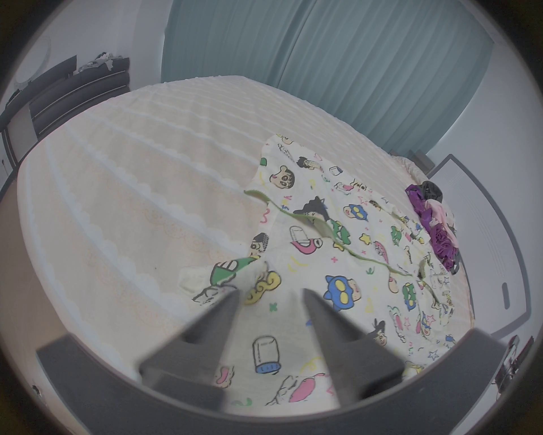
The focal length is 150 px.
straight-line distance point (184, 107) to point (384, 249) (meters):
0.56
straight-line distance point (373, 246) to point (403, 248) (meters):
0.13
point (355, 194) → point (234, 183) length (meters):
0.25
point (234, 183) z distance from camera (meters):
0.19
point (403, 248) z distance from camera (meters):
0.26
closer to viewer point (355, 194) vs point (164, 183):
point (164, 183)
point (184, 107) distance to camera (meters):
0.29
